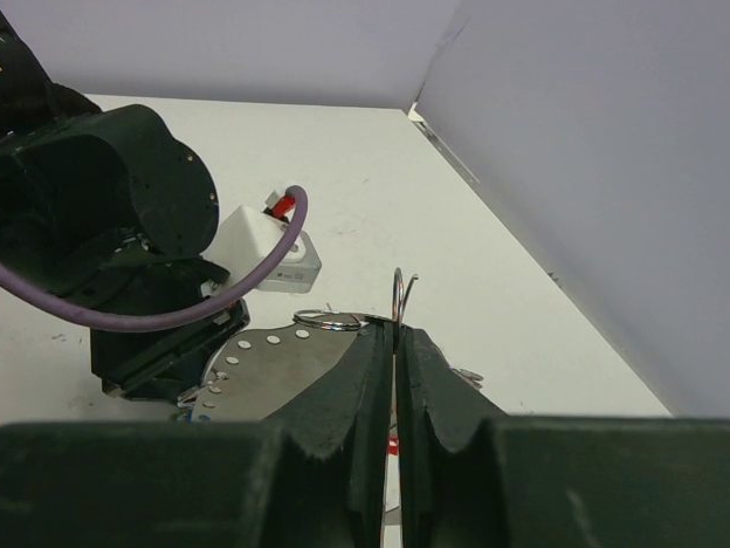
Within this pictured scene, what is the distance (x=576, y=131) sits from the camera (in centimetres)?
69.1

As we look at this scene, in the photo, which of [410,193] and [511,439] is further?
[410,193]

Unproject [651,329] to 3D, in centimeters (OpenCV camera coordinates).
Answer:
(38.1, 7.4, 64.7)

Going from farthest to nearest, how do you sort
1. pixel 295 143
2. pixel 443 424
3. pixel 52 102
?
pixel 295 143
pixel 52 102
pixel 443 424

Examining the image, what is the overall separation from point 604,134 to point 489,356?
1.132 ft

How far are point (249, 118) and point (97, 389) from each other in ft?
1.501

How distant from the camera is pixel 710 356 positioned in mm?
588

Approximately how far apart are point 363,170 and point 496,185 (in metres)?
0.235

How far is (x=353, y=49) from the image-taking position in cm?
80.7

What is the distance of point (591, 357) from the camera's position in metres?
0.627

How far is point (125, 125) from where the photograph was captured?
218 millimetres

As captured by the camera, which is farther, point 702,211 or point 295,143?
point 295,143

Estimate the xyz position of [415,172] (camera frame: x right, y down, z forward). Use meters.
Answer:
(0.081, -0.158, 0.793)

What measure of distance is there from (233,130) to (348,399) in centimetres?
66.8

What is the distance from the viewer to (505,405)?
522 millimetres

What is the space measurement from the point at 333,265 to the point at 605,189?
386mm

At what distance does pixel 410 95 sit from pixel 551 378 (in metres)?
0.596

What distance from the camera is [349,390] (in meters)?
0.099

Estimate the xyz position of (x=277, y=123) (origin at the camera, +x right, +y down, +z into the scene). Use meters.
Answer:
(-0.126, -0.220, 0.755)

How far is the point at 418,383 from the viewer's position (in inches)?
4.06

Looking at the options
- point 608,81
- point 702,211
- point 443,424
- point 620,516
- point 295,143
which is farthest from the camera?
point 295,143

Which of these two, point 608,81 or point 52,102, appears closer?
point 52,102

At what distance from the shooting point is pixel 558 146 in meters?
0.717
